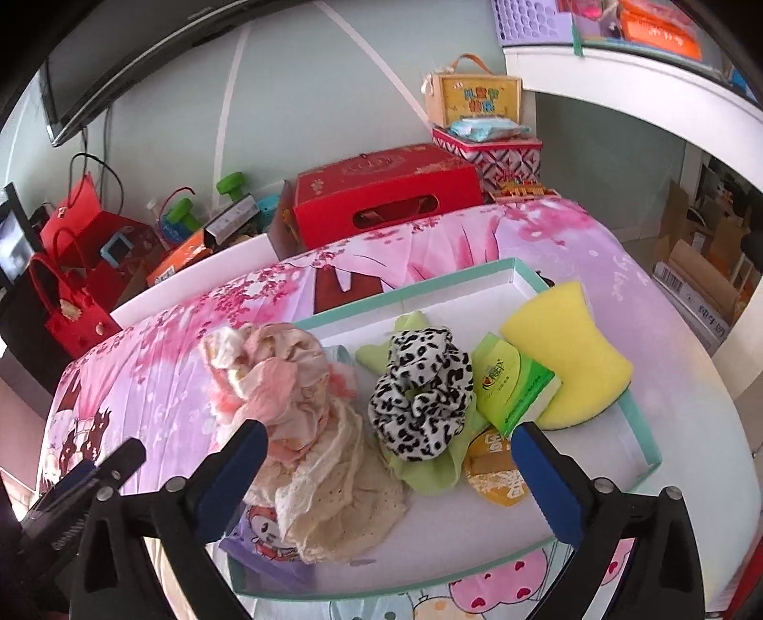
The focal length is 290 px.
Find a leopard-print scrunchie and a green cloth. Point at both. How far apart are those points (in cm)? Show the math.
Leopard-print scrunchie: at (425, 392), depth ≈ 15.4 cm
Green cloth: at (433, 476), depth ≈ 15.3 cm
Difference in the image plane ≈ 5.0 cm
Depth difference = 15.4 - 15.3 = 0.1 cm
Total distance = √(difference in the image plane² + depth difference²) = √(5.0² + 0.1²) = 5.0 cm
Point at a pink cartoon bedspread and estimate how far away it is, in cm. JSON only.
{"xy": [144, 384], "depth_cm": 29.8}
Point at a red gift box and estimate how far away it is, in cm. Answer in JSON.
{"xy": [345, 199], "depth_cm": 44.9}
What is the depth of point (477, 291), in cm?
28.3
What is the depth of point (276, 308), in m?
0.34
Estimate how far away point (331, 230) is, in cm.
46.8
